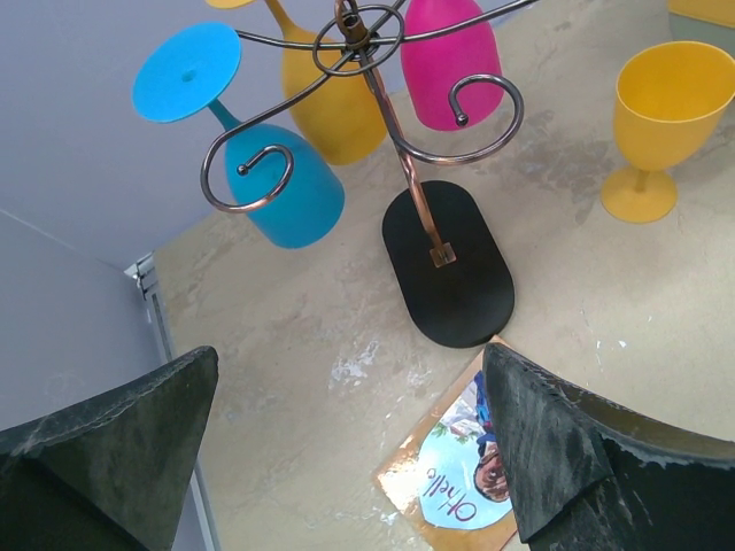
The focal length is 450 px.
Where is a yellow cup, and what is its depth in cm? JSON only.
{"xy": [678, 86], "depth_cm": 39.0}
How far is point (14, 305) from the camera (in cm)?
50.0
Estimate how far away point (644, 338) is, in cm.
43.8
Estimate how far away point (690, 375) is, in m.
0.41
